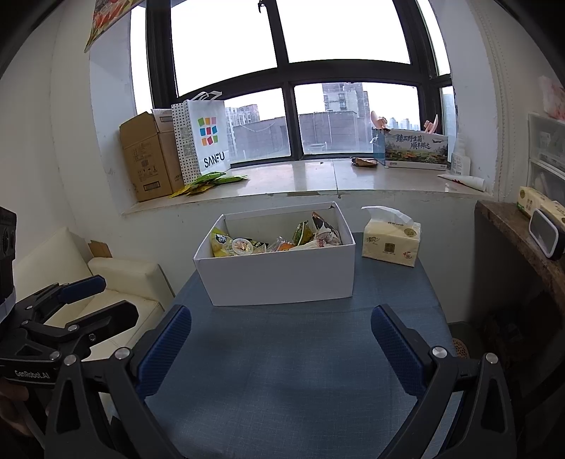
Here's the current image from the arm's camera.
Q1. What's the depth of the surface at (118,266) in this frame in centimeters? A rough figure will do. Just the number.
A1. 89

Q2. What distance is the surface at (99,265) from the camera at in centimeters? A rough figure will do. Just the number.
A2. 93

Q3. what's the gap in depth from the surface at (342,349) to the surface at (406,159)
Give it in centimeters. A rough figure will do. Just the number.
A3. 42

Q4. Can you tell how far the surface at (231,87) is from the camera in centimeters? A rough figure will do. Just the number.
A4. 93

Q5. Which is farther away in this picture, the surface at (369,168) or the surface at (290,238)?
A5. surface at (369,168)

Q6. Measure the surface at (231,87) to the surface at (118,266), straight line. Give it in centimeters. A rough figure will do. Just the number.
A6. 112

